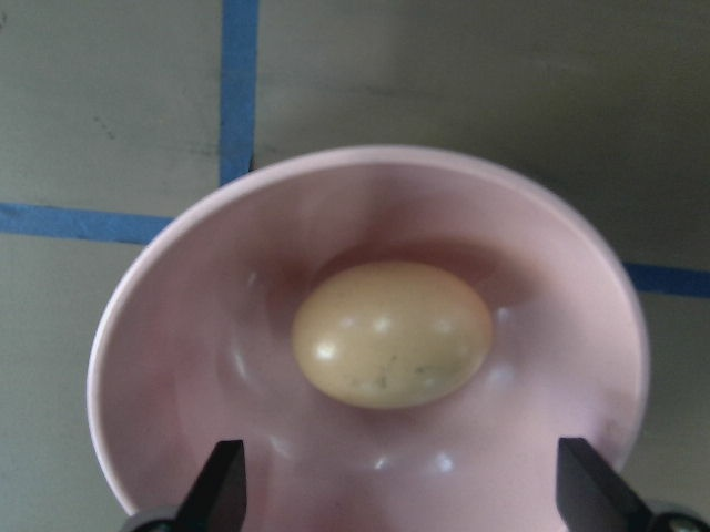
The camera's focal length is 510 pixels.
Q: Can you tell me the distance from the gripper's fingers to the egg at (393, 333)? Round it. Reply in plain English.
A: From the end effector fingertips to the egg at (393, 333) it is 2 inches.
